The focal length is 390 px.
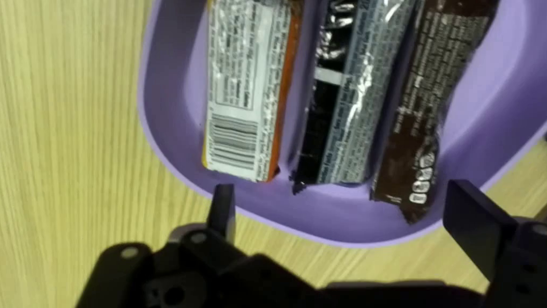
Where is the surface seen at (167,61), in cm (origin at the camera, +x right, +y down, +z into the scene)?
(-5.4, -4.7, 19.8)

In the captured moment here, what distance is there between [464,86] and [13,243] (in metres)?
0.359

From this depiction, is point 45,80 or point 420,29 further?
point 45,80

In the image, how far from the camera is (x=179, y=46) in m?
0.199

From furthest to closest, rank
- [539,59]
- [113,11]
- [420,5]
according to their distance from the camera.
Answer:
[113,11] → [539,59] → [420,5]

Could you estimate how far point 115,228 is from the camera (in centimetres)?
30.2

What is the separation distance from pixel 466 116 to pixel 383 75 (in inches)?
2.55

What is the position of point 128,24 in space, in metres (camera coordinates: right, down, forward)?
(-0.077, -0.068, 0.206)

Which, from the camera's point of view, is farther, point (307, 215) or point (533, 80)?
point (307, 215)

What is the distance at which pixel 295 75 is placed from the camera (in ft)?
0.691

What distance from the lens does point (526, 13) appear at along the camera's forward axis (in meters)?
0.180

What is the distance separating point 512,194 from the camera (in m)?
0.242

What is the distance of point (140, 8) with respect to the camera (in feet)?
0.657

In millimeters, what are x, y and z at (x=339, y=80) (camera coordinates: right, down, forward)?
(30, -34, 182)

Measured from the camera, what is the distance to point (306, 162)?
21.8 centimetres

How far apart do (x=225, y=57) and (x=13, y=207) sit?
9.24 inches

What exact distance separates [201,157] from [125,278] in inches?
5.16

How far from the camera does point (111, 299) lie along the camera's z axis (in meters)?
0.086

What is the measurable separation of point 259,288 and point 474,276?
257 mm

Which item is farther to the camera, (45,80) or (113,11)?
(45,80)

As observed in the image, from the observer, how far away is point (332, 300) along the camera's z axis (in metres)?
0.082

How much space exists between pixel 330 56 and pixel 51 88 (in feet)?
0.557

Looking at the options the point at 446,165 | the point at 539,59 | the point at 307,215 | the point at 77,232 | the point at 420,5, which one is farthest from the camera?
the point at 77,232
